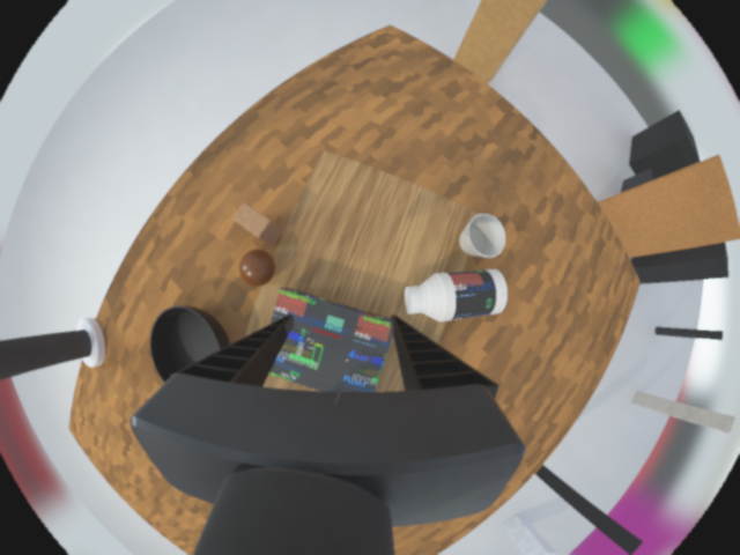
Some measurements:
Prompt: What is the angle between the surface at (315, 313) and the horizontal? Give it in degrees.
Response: 0 deg

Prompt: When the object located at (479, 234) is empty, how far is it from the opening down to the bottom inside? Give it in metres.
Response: 0.038 m

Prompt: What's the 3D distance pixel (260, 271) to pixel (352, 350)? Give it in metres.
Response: 0.128 m

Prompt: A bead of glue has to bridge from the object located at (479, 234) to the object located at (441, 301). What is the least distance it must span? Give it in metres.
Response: 0.015 m

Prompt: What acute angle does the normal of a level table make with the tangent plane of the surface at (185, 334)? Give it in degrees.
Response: 90 deg

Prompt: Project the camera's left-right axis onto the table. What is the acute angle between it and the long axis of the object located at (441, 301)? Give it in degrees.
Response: 5 deg

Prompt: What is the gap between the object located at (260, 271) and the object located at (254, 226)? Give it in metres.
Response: 0.009 m

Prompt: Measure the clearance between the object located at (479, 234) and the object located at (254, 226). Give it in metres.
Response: 0.215 m

